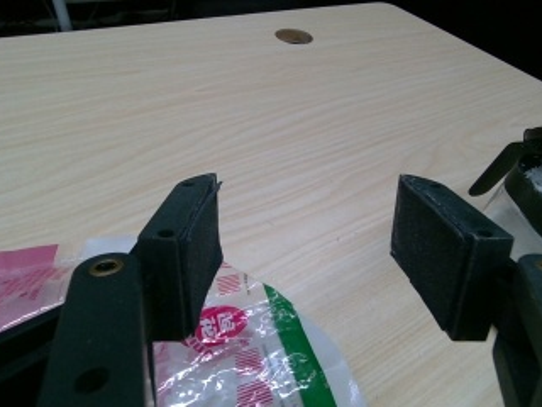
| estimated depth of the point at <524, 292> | 6.6cm. |
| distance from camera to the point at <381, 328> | 20.5cm. |
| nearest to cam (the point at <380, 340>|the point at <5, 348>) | The point at <5, 348>. |
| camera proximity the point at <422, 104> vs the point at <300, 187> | The point at <300, 187>. |
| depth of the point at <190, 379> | 14.1cm. |
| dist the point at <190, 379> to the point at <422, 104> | 35.9cm. |
